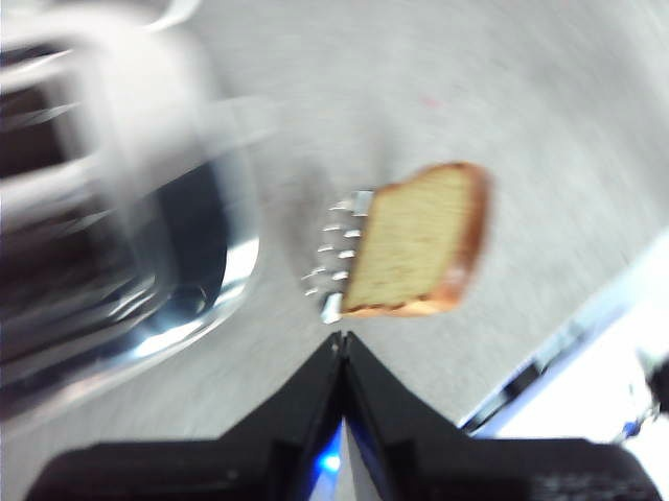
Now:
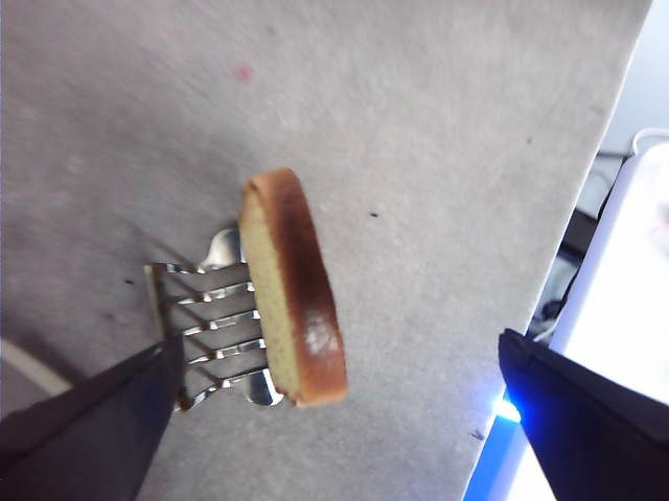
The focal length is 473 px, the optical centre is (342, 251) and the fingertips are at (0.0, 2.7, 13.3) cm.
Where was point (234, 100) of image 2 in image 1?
[414, 115]
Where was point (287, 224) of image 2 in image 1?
[482, 195]
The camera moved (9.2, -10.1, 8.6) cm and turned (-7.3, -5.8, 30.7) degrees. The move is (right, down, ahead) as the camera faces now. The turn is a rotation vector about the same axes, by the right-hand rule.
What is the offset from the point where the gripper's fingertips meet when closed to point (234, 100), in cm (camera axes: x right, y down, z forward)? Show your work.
Match in image 1: (414, 115)
Lens distortion: small
Corrected for the turn = (414, 115) rotated by (7.3, 5.8, -30.7) degrees = (365, 15)
Disparity in x = 365 − 234 = 131 px
Pixels from centre = 365 − 342 = 23 px
Depth = (focal length × move right − pixels from centre × move ahead) ÷ disparity = (473 × 9.2 − 23 × 8.6) ÷ 131 = (4351.6 − 197.8) ÷ 131 = 4153.8 ÷ 131 = 31.7 cm
Right of the camera = (x − centre x) × depth ÷ focal length = (234 − 342) × 31.7 ÷ 473 = -7.2 cm
Down from the camera = (y − centre y) × depth ÷ focal length = (100 − 251) × 31.7 ÷ 473 = -10.1 cm
From the fingertips = (right, down, depth) − fingertips = (-7.2, -10.1, 31.7) − (0.0, 2.7, 13.3) = (-7.2, -12.8, 18.4) cm
If I closed now, would that point be between the fingertips? no
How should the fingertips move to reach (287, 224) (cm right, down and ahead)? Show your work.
Match in image 1: (482, 195)
Lens distortion: small
Corrected for the turn = (482, 195) rotated by (7.3, 5.8, -30.7) degrees = (471, 51)
Disparity in x = 471 − 287 = 184 px
Pixels from centre = 471 − 342 = 129 px
Depth = (focal length × move right − pixels from centre × move ahead) ÷ disparity = (473 × 9.2 − 129 × 8.6) ÷ 184 = (4351.6 − 1109.4) ÷ 184 = 3242.2 ÷ 184 = 17.6 cm
Right of the camera = (x − centre x) × depth ÷ focal length = (287 − 342) × 17.6 ÷ 473 = -2.0 cm
Down from the camera = (y − centre y) × depth ÷ focal length = (224 − 251) × 17.6 ÷ 473 = -1.0 cm
From the fingertips = (right, down, depth) − fingertips = (-2.0, -1.0, 17.6) − (0.0, 2.7, 13.3) = (-2.0, -3.7, 4.3) cm
If I closed now, would that point be between the fingertips? no
